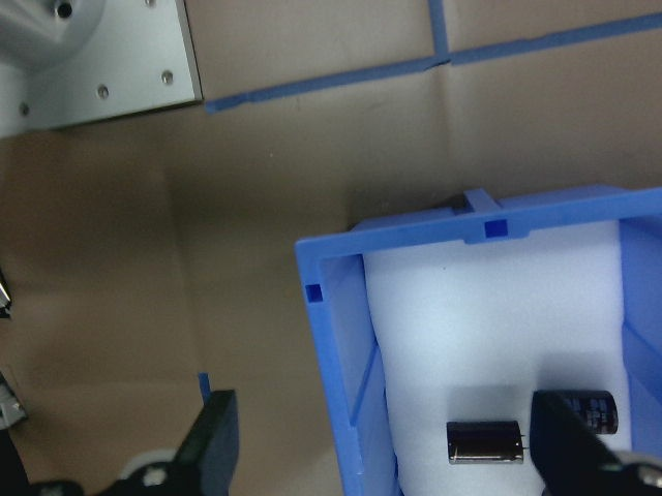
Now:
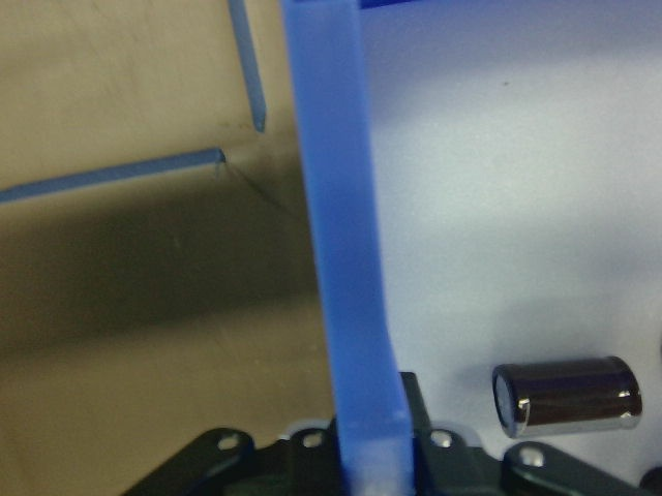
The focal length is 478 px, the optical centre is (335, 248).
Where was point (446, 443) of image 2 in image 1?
on the gripper
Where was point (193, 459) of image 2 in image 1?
on the gripper
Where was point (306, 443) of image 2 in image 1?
on the gripper
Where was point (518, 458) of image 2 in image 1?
on the gripper
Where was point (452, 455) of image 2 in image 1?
on the gripper
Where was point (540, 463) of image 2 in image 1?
on the gripper
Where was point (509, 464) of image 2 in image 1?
on the gripper
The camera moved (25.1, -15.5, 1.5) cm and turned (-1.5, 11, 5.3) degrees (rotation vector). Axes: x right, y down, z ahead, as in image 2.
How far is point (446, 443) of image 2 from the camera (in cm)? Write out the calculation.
Match in image 1: it moves with the camera, so can't triangulate
Depth by eye ≈ 10.9 cm
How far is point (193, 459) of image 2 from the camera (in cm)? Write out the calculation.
Match in image 1: it moves with the camera, so can't triangulate
Depth by eye ≈ 10.5 cm
